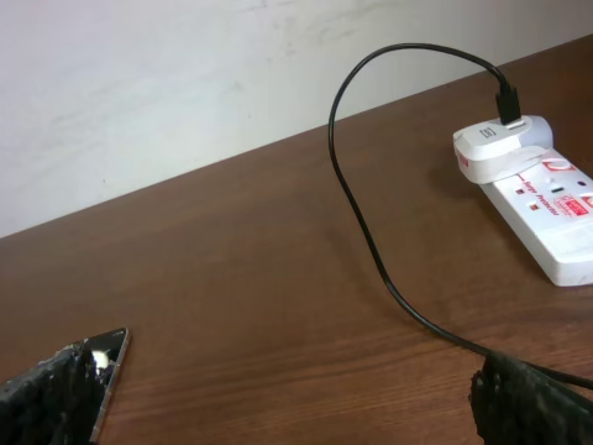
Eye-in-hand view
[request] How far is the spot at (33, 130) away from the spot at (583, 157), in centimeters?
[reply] 69.9 cm
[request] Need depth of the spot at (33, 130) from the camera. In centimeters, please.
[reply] 59.3 cm
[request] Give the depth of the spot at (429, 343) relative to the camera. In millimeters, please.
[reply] 270 mm
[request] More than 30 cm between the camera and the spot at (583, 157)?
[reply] yes
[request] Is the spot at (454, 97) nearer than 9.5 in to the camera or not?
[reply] no
